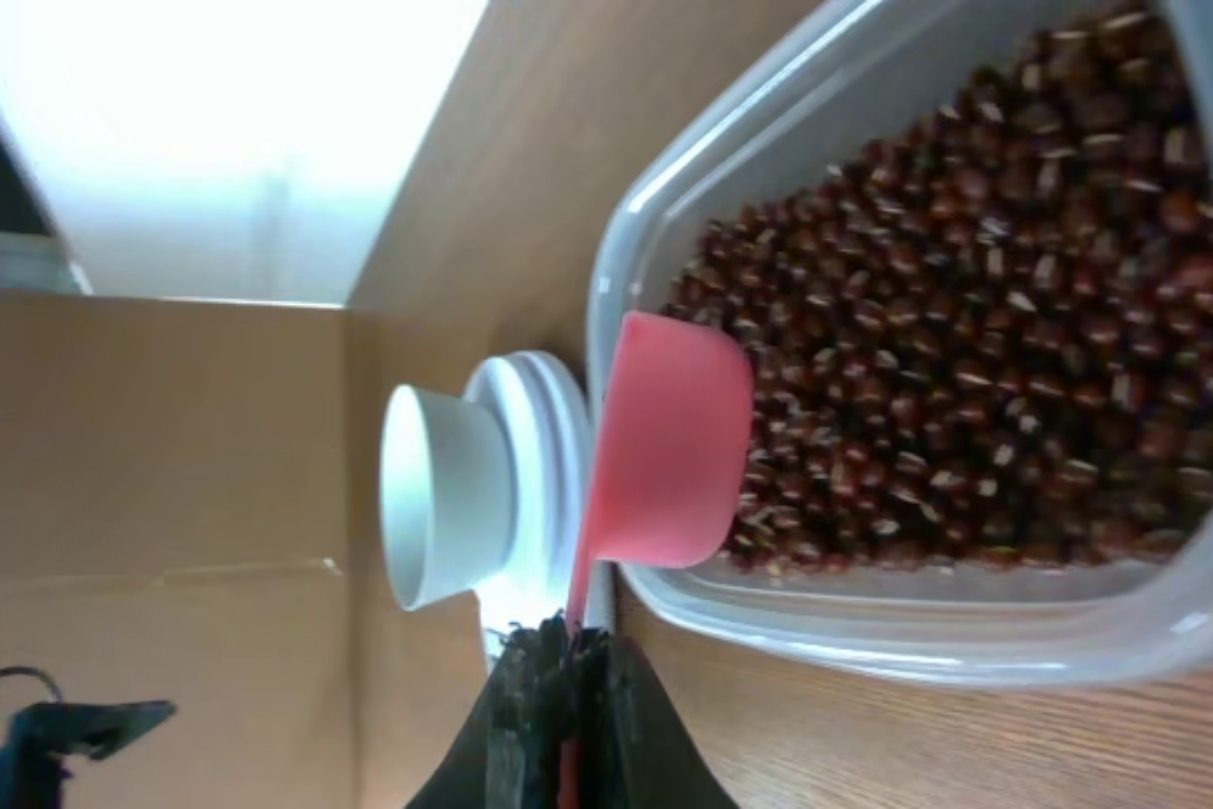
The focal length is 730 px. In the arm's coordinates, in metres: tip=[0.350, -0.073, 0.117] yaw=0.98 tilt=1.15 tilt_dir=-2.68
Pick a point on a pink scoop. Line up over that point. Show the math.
Pink scoop: at (672, 439)
Going straight down, the gripper lands at: (923, 615)
Offset right in the picture ≈ -0.011 m
Offset up in the picture ≈ 0.030 m
Picture right, in the arm's axes = (cos(yaw), sin(yaw)) = (cos(0.98), sin(0.98)) = (0.557, 0.830)
Picture up, in the arm's axes = (-sin(yaw), cos(yaw)) = (-0.830, 0.557)
Move = offset right * picture right + offset up * picture up = -0.011 * (0.557, 0.830) + 0.030 * (-0.830, 0.557) = (-0.031, 0.008) m
Goal = tip + move = (0.350, -0.073) + (-0.031, 0.008) = (0.319, -0.065) m
Length of the move = sqrt((-0.031)^2 + 0.008^2) = 0.032 m
Lined up to begin with (within 0.02 m)? 0.032 >= 0.02, so no
